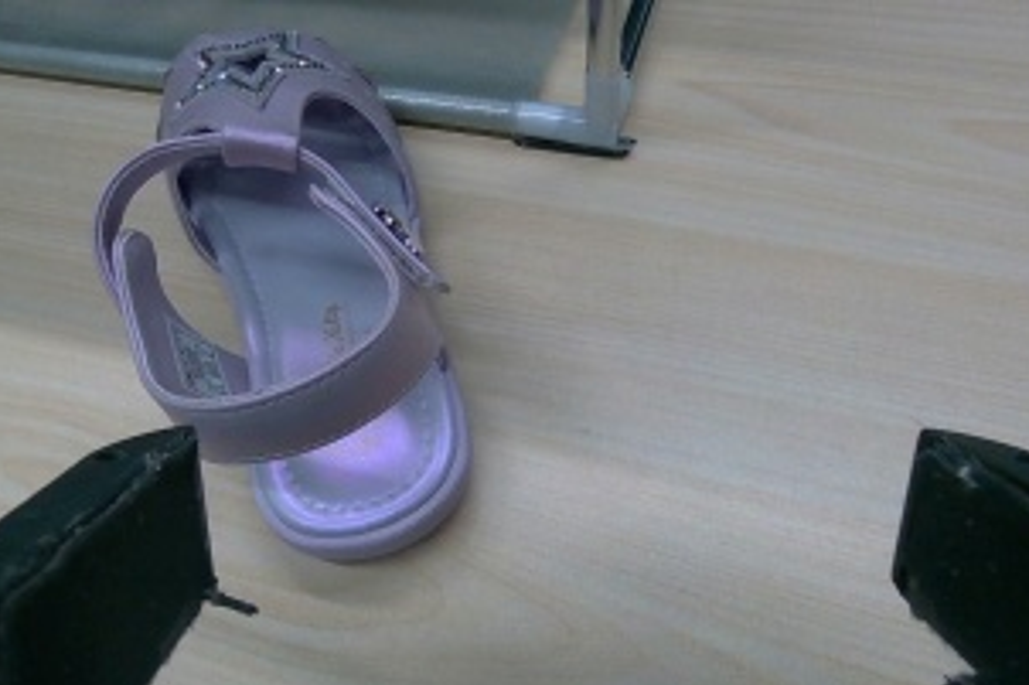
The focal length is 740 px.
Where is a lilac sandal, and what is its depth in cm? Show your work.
Pixel: (335, 410)
Edge pixels: (134, 348), (422, 252)
Size in the image = √((422 - 134)² + (348 - 252)²) = 304 px
Physical size ≈ 6.3 cm
Distance from the camera = focal length · physical size / size in the image = 740 · 6.3 / 304 = 15.3 cm
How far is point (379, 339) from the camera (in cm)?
14.1
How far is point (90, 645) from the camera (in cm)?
6.7
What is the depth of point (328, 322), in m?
0.198
